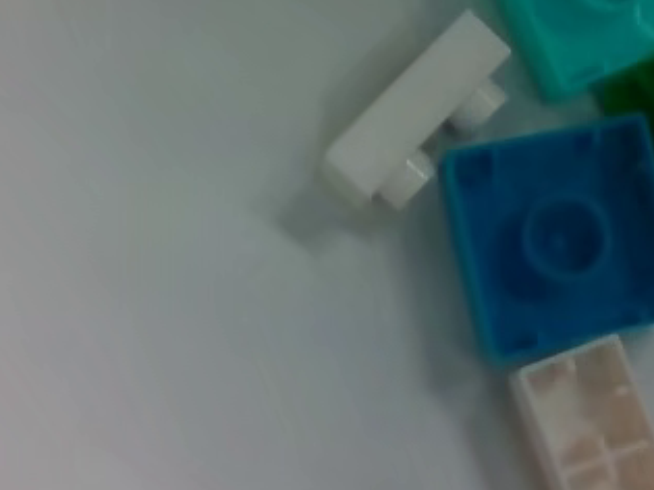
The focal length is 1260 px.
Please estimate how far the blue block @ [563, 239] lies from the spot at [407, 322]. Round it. 0.03 meters.
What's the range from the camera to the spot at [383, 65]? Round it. 0.20 meters.
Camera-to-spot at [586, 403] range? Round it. 0.19 meters.
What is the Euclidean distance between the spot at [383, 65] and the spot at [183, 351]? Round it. 0.05 meters.
